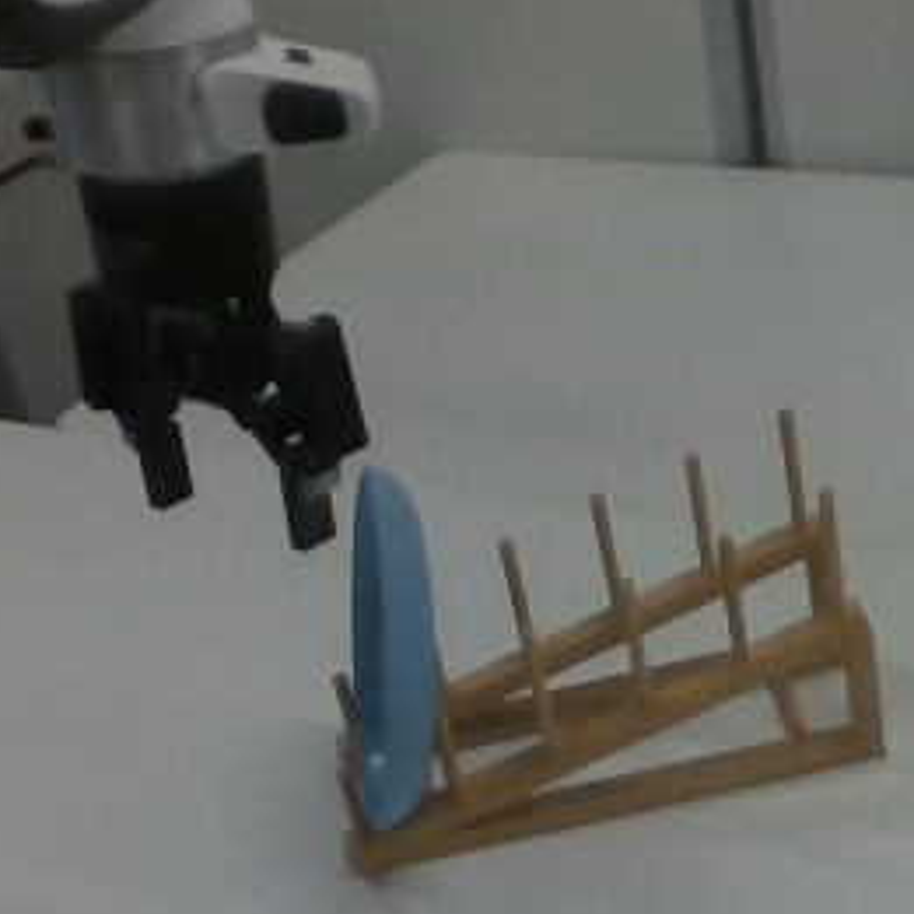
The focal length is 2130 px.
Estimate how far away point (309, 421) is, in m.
0.874
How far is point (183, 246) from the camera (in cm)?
85.6
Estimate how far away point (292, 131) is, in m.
0.846
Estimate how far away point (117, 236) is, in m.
0.858
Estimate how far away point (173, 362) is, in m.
0.913
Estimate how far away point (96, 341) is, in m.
0.938
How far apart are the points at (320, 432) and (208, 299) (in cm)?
7.0
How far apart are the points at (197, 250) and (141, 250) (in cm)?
2.2
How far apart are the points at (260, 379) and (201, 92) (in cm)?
12.8
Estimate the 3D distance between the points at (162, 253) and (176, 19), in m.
0.093
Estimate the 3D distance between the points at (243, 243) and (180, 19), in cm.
9.4
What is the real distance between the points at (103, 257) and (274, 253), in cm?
6.9
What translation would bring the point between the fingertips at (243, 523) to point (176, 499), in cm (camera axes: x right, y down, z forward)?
-3.6, -1.2, 2.3
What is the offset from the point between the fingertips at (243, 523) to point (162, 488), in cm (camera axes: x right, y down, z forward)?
-4.0, -1.7, 1.5
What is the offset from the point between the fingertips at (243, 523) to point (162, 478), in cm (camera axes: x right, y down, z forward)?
-4.0, -2.1, 1.4
